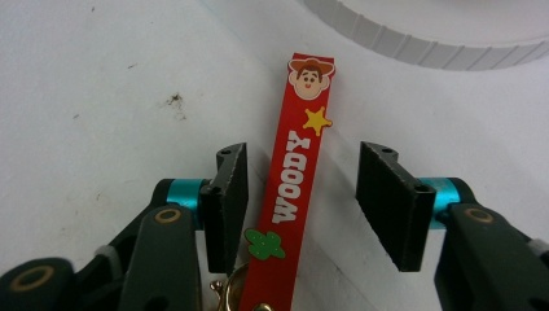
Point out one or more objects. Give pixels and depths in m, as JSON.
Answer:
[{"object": "red strap", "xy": [298, 175], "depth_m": 0.099}]

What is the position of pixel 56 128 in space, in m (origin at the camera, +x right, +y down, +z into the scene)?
(-0.092, -0.011, 0.118)

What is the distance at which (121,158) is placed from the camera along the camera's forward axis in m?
0.113

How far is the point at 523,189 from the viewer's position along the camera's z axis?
0.345ft

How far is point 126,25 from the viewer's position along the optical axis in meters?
0.129

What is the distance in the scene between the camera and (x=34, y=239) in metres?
0.107

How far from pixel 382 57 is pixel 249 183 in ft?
0.257

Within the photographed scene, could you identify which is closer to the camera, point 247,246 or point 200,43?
point 247,246

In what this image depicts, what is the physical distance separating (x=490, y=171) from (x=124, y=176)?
5.59 inches

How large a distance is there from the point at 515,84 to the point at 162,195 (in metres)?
0.141

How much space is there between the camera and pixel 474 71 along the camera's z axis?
0.387ft

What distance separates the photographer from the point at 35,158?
11.5cm

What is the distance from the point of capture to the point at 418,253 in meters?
0.067

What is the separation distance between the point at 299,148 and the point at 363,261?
47mm

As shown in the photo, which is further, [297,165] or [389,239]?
[297,165]

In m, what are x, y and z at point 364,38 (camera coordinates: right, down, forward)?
(0.038, -0.050, 0.119)

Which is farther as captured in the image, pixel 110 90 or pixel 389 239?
pixel 110 90

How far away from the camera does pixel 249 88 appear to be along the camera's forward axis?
11.8 cm
